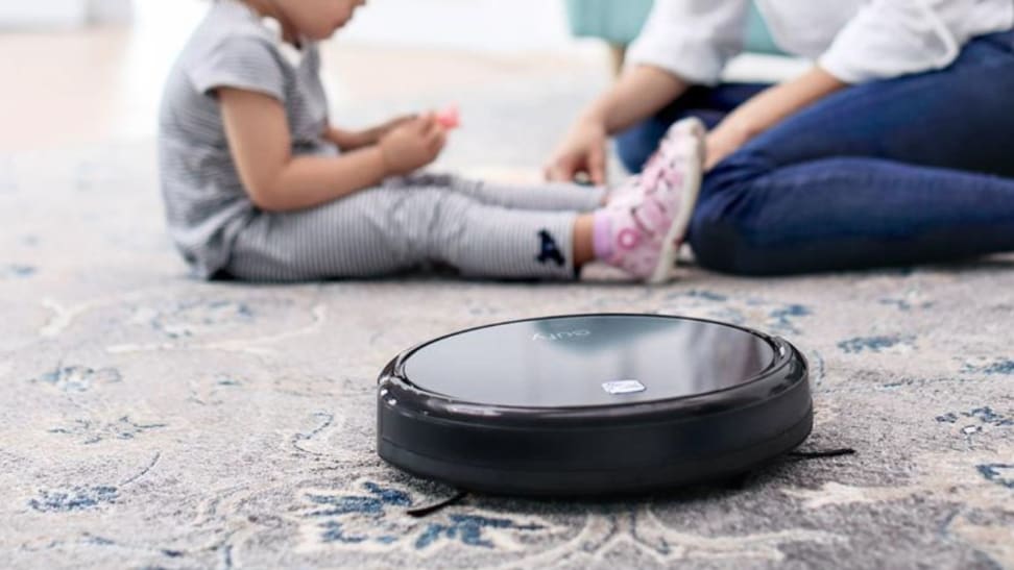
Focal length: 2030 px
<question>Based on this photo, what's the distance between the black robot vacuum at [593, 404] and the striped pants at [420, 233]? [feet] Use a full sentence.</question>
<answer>The striped pants at [420, 233] lies at a distance from the black robot vacuum at [593, 404] of about 2.3 ft.</answer>
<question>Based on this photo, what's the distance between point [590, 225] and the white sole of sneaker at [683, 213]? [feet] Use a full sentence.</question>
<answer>The white sole of sneaker at [683, 213] lies at a distance from point [590, 225] of about 0.3 ft.</answer>
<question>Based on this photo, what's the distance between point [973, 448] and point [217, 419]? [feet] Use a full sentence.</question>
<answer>Point [217, 419] lies at a distance from point [973, 448] of about 1.9 ft.</answer>
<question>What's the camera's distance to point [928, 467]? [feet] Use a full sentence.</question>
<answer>Point [928, 467] has a depth from the camera of 4.8 ft.</answer>
